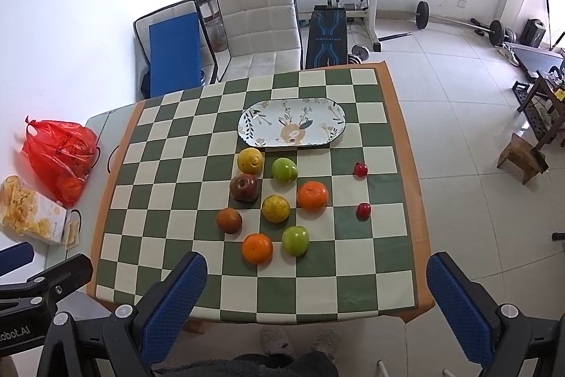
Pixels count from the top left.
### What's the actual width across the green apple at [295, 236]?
5.2cm.

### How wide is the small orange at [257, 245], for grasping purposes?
6.2cm.

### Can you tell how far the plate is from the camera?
66.3cm.

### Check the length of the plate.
27.3cm.

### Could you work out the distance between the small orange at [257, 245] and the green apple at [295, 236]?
7.5cm.

